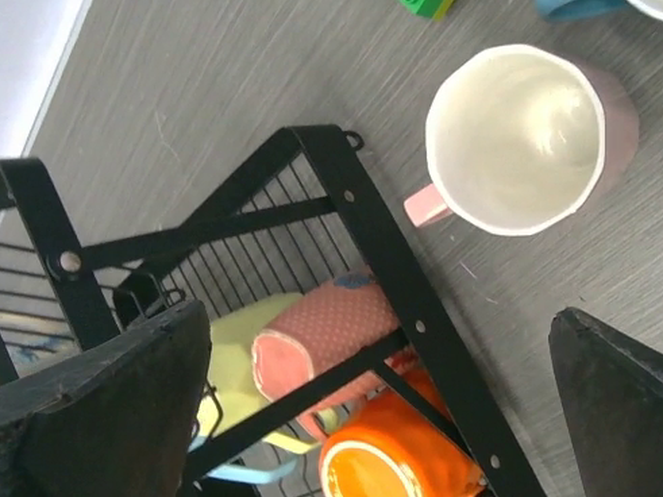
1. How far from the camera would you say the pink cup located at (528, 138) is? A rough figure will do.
33 cm.
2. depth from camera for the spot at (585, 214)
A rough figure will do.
34 cm.
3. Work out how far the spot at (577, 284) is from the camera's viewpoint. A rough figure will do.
35 cm.
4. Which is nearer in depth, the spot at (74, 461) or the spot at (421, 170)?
The spot at (74, 461).
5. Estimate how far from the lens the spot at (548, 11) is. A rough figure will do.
25 cm.
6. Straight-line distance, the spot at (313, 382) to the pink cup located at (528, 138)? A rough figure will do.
19 cm.
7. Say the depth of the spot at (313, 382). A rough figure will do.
30 cm.
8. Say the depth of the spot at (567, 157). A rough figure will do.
33 cm.
